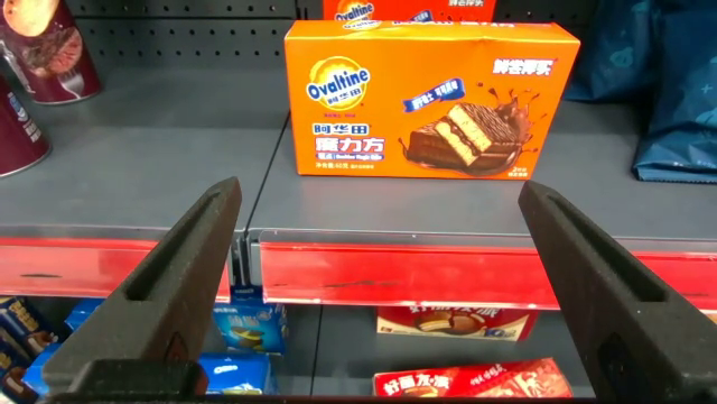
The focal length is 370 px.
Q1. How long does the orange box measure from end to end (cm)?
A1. approx. 17.6 centimeters

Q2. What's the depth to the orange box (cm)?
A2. approx. 23.7 centimeters

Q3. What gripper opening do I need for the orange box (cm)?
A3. approx. 10.4 centimeters

